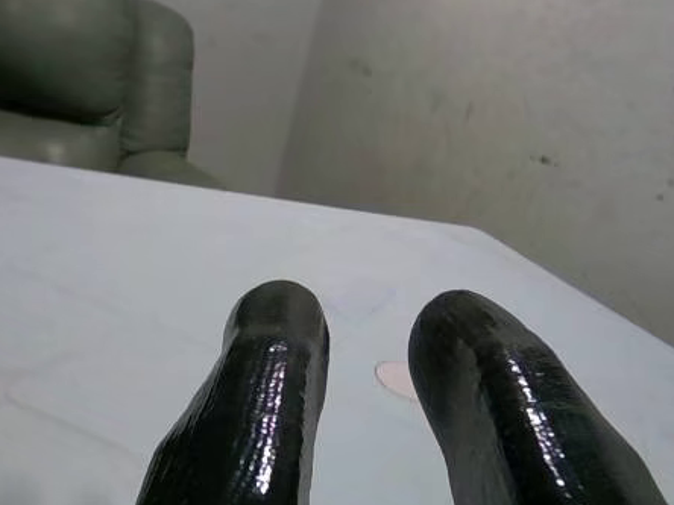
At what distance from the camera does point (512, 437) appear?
Close to 2.6 inches.

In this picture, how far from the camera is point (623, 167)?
33.6 inches, roughly.

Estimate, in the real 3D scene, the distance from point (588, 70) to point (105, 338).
Around 31.4 inches.

